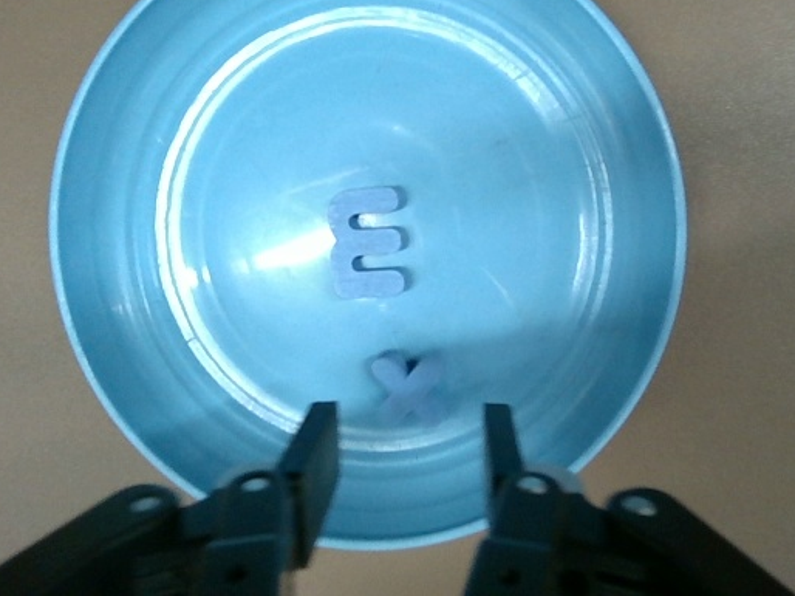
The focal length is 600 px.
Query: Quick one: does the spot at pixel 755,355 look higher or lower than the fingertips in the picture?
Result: higher
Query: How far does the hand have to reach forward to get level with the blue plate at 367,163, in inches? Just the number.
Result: 1.9
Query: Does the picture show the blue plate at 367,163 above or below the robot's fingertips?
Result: above
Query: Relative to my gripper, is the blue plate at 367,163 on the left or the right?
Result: left
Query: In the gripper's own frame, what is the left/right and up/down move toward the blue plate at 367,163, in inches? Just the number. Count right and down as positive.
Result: (-0.7, -3.2)
